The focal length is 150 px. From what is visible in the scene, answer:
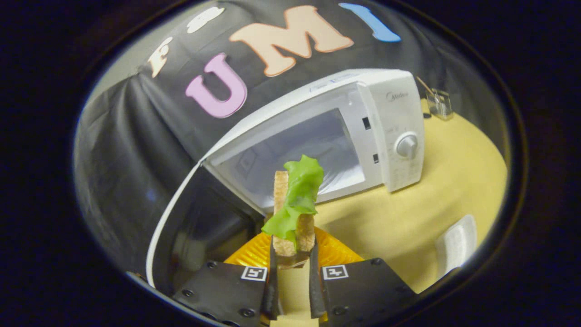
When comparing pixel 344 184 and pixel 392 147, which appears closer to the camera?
pixel 392 147

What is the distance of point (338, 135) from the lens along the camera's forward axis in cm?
44.3

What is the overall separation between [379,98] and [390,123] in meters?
0.05

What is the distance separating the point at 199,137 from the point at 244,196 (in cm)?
51.7

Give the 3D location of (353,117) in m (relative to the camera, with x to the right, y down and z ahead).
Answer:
(0.094, -0.084, 0.193)

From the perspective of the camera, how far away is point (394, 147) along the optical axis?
184mm

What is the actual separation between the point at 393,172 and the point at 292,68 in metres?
0.48

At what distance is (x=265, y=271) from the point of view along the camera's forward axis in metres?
0.06

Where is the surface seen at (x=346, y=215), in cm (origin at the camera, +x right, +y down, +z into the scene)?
(12.2, 12.3, 28.9)

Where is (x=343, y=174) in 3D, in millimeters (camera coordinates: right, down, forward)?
(122, 19, 324)

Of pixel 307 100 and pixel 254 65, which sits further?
pixel 254 65

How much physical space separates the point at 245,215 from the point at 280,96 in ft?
1.52

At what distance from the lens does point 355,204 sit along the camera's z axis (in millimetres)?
299

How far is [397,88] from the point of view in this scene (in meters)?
0.12

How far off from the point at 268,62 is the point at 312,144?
37.9cm

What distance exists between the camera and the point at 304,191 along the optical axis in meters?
0.11

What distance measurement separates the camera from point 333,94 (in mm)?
170

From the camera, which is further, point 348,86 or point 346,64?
point 346,64

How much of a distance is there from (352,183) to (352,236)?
0.13 metres

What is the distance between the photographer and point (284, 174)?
13.9 centimetres

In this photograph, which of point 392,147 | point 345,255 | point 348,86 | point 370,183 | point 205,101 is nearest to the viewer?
point 345,255

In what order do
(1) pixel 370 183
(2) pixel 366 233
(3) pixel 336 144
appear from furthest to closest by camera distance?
(3) pixel 336 144
(1) pixel 370 183
(2) pixel 366 233

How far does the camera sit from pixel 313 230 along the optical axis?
0.10 m
